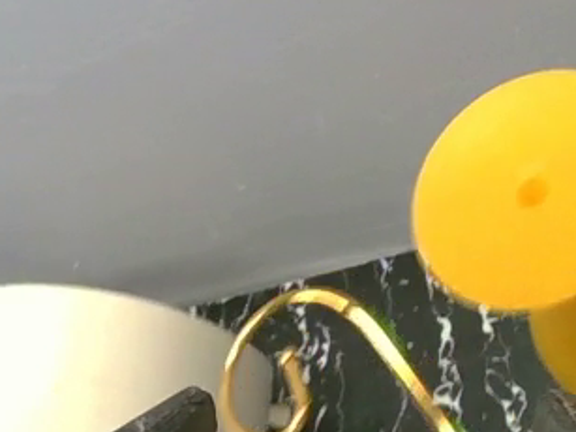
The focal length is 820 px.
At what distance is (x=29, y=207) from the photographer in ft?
2.144

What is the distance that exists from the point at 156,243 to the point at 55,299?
197 millimetres

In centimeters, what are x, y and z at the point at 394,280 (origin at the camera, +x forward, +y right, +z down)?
(65.5, 8.8, 5.3)

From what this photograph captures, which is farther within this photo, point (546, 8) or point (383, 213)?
point (383, 213)

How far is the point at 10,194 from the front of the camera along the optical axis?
0.638 meters

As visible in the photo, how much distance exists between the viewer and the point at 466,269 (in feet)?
0.744

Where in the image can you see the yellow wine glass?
(535, 192)

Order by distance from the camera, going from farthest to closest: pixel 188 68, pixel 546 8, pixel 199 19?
pixel 188 68 → pixel 199 19 → pixel 546 8

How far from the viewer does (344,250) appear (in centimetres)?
68.0

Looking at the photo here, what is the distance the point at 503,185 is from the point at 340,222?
1.345ft

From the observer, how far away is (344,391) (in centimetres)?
63.3

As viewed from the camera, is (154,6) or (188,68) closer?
(154,6)

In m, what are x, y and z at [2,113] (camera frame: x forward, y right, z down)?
(0.558, -0.177, -0.062)

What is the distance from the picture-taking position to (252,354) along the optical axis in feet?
1.861

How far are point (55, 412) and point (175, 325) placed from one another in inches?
3.41

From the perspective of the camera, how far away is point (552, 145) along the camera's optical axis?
9.09 inches

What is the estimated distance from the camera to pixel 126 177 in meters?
0.610

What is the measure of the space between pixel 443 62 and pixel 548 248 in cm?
29.0
